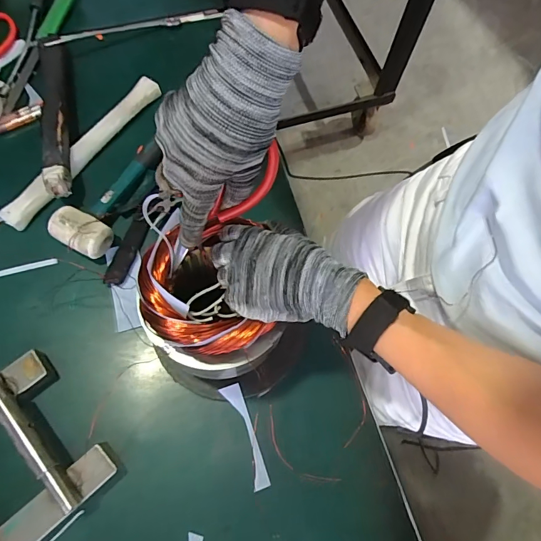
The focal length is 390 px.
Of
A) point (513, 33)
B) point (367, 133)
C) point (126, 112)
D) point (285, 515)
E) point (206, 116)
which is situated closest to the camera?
point (206, 116)

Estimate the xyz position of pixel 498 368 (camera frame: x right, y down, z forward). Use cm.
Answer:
(15.6, 6.7, 26.9)

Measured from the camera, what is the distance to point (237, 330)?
0.342 m

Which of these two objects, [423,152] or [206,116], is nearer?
[206,116]

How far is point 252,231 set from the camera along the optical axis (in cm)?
34.5

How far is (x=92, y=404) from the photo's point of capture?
46.6 cm

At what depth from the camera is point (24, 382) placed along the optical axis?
454 mm

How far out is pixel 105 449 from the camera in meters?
0.441

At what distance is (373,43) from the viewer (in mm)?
1833

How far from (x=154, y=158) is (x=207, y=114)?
33.0 cm

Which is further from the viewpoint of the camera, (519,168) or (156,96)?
(156,96)

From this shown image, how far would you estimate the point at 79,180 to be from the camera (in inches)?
22.59

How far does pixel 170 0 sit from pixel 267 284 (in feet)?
2.079

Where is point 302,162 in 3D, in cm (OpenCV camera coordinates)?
(11.9, -39.9, 145.7)

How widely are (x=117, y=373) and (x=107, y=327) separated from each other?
0.197 feet

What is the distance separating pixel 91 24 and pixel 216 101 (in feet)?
1.848

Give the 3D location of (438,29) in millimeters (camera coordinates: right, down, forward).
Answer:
(743, -1064, 1742)

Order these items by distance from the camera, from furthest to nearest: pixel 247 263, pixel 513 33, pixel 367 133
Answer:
pixel 513 33, pixel 367 133, pixel 247 263

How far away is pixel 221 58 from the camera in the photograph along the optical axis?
0.250m

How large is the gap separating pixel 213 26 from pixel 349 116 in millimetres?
882

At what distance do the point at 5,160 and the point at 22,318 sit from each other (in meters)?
0.260

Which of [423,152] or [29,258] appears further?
[423,152]

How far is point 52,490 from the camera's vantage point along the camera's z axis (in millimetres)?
403
